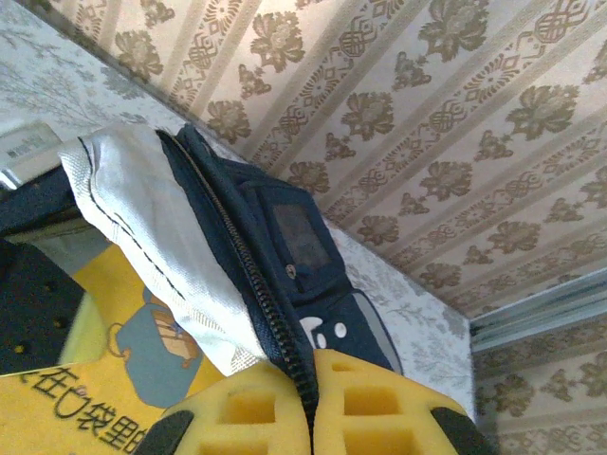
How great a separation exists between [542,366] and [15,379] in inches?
25.59

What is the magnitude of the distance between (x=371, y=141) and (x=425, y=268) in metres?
0.255

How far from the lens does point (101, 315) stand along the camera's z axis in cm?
19.6

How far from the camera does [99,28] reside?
474 millimetres

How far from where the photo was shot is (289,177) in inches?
22.21

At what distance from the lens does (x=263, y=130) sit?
0.518 m

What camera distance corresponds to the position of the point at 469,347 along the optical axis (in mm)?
609

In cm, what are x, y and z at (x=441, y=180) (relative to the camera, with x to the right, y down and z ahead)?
(18.4, -6.4, 50.4)

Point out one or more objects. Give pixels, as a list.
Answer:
- student bag (295, 238)

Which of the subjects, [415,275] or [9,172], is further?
[415,275]

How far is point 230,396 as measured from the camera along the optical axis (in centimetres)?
6.9

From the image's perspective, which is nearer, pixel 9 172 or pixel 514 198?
pixel 9 172

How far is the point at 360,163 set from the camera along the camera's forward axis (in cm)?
51.8

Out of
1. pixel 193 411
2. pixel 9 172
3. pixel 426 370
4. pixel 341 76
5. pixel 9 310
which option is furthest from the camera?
pixel 426 370

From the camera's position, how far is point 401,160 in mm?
499

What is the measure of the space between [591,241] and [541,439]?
0.283 metres

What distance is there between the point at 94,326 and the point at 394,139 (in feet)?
1.324

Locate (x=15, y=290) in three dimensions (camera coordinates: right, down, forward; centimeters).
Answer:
(-12.4, 2.7, 15.6)
